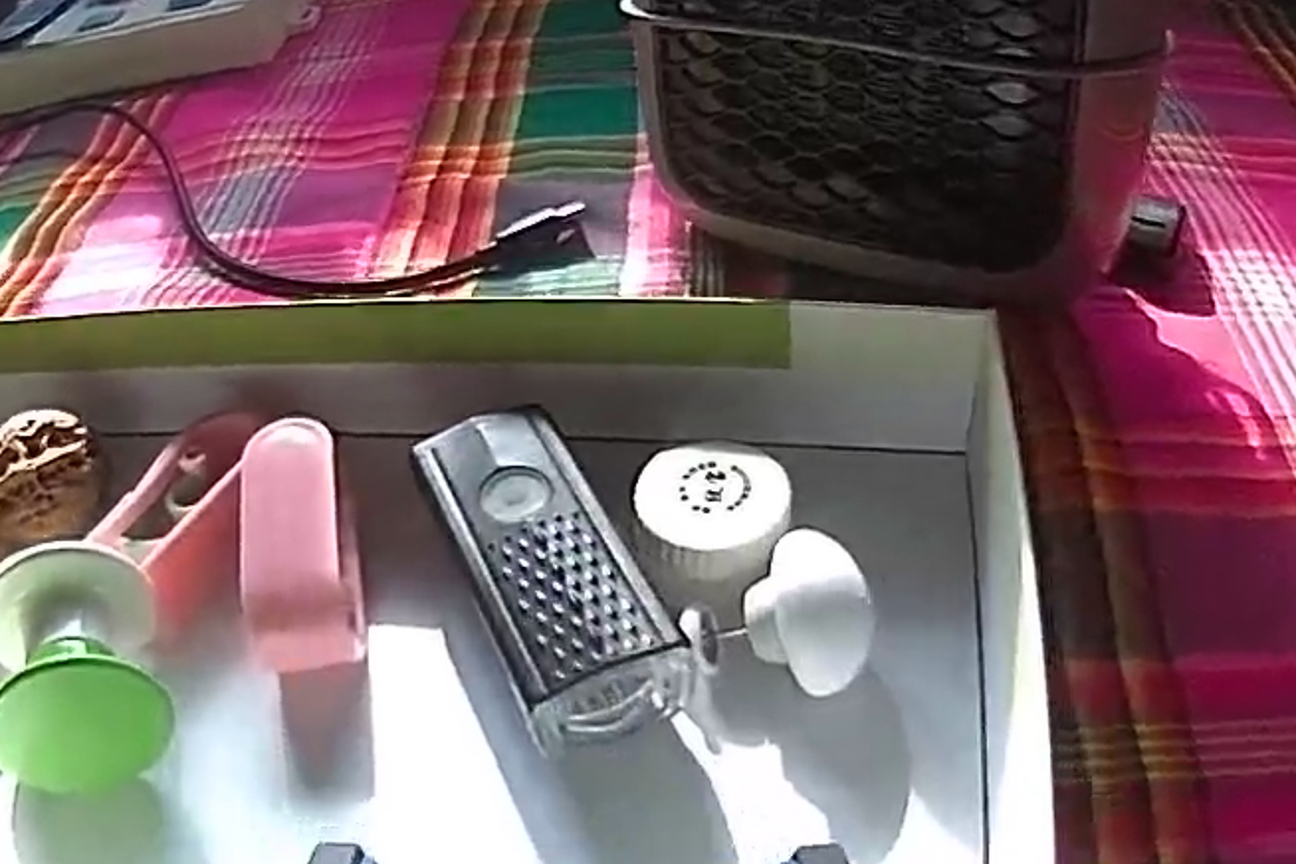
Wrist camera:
Suppose a straight sweep across the picture passes the white knob and then the pink clip. Does it end on the right or left side? left
Suppose the pink clip gets flicked horizontally so it leaves the picture as soon as possible. Does it go right or left? left
To widen the gap between the black remote and the white knob by moving only the white knob, should it be shoved right or left in the image? right
